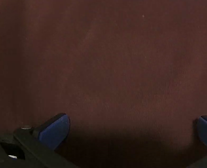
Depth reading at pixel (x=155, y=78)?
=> 17.6 centimetres
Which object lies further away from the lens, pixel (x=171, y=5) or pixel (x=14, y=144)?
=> pixel (x=171, y=5)
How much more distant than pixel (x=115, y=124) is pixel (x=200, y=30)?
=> 4.8 centimetres
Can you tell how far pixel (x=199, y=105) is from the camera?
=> 16.1 centimetres
